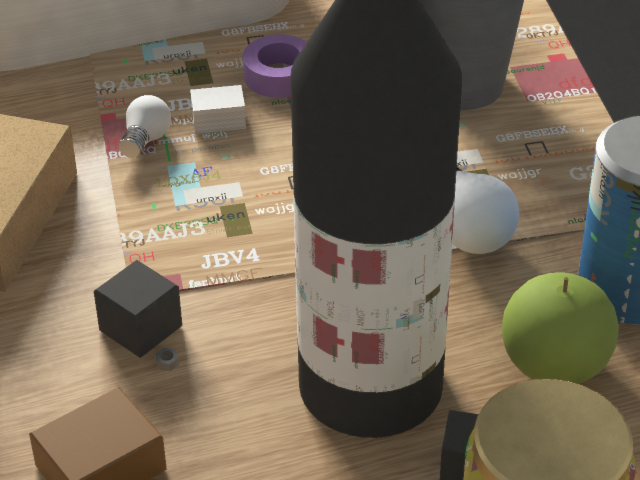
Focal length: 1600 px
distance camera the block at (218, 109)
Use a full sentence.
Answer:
The range from the camera to the block at (218, 109) is 114.2 cm.
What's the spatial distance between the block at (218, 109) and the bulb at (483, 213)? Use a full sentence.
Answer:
A string stretched from the block at (218, 109) to the bulb at (483, 213) would measure 22.8 cm.
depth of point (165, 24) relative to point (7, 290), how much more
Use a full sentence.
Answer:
The depth gap between point (7, 290) and the farther point (165, 24) is 19.5 cm.
